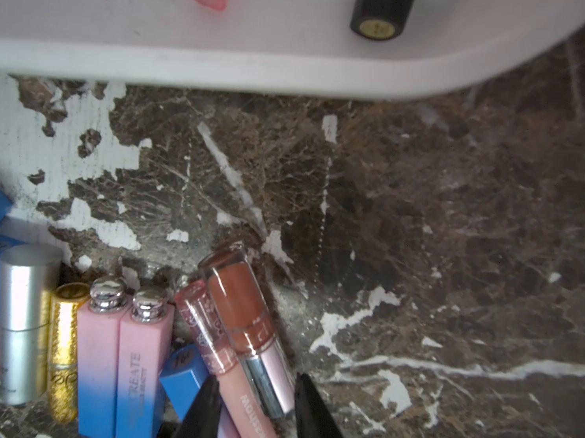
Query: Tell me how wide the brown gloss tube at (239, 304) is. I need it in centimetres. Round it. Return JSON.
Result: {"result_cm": 2}
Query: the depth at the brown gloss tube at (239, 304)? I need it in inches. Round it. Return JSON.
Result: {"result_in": 5}
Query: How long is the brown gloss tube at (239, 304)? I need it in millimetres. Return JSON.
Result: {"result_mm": 79}
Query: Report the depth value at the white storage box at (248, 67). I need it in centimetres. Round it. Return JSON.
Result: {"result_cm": 5}
